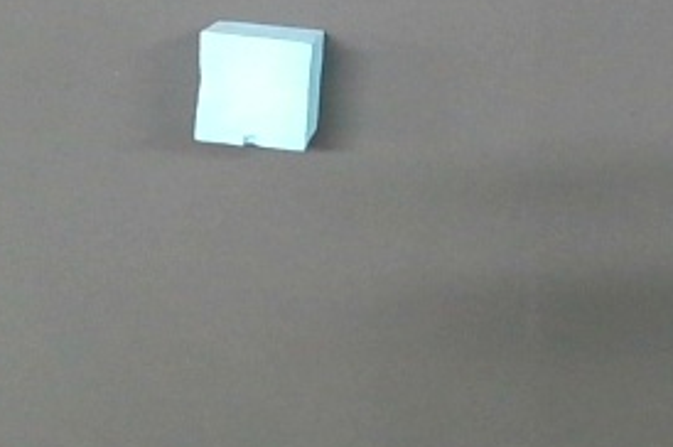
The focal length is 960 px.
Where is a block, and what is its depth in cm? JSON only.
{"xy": [259, 99], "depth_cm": 50.5}
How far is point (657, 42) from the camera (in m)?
0.554
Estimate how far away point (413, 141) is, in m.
0.569
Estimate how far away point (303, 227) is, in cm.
58.2
